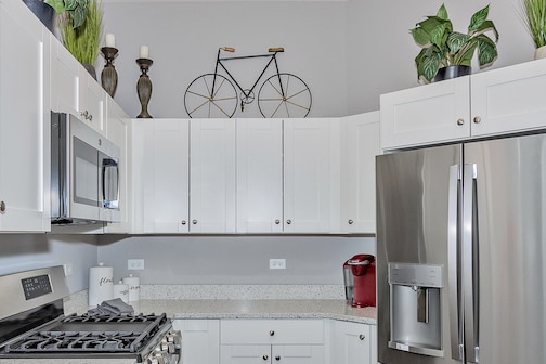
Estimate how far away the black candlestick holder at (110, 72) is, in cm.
286.3
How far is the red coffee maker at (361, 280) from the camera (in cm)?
283.8
